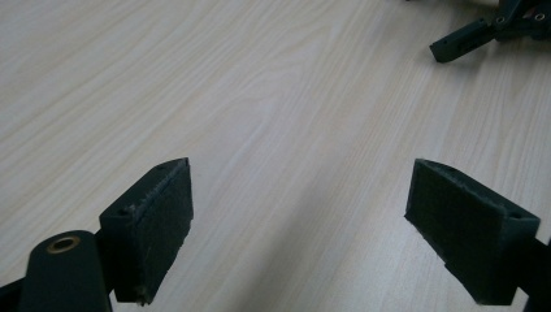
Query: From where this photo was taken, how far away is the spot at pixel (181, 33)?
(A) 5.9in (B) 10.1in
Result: (B) 10.1in
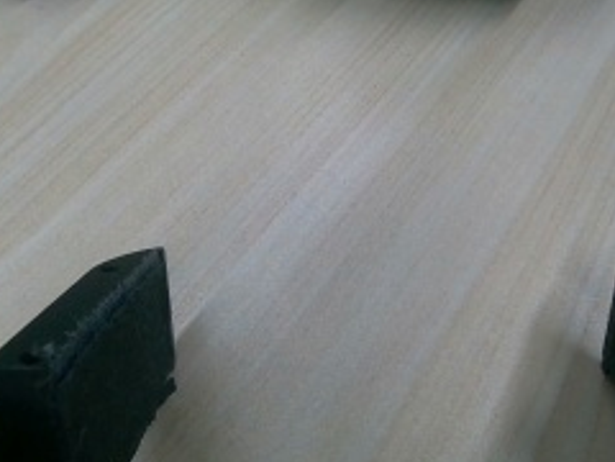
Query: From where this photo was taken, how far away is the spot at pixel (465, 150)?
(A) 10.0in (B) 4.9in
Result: (B) 4.9in
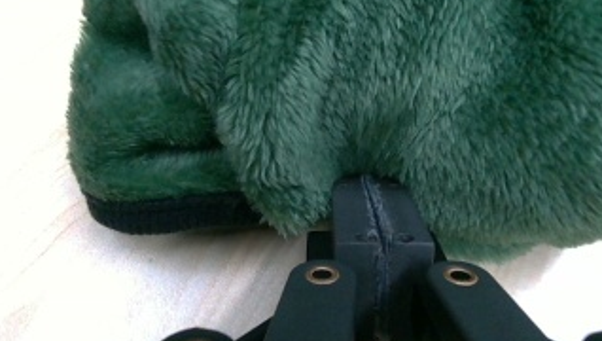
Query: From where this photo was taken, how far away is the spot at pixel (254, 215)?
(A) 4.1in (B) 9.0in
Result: (A) 4.1in
